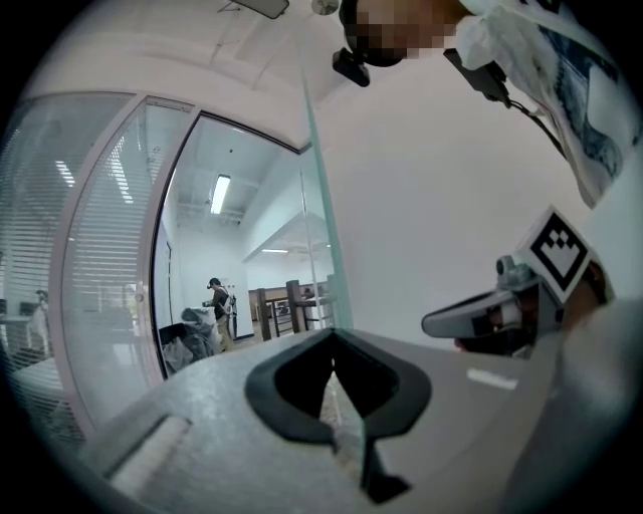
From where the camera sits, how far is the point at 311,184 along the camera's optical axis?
1104mm

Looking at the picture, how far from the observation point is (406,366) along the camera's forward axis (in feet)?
0.18

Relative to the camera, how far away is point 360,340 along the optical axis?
83 millimetres

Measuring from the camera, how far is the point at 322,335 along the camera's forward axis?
93 millimetres

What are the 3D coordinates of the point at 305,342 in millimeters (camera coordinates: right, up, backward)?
(-12, -54, -84)

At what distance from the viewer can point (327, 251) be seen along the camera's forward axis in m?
1.02

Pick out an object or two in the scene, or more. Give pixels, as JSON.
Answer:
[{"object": "person", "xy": [216, 307]}]

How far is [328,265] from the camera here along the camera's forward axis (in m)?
1.00

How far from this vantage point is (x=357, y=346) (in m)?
0.08

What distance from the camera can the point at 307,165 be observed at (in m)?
1.11

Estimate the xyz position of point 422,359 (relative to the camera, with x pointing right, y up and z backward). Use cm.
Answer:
(4.8, -5.2, -5.8)
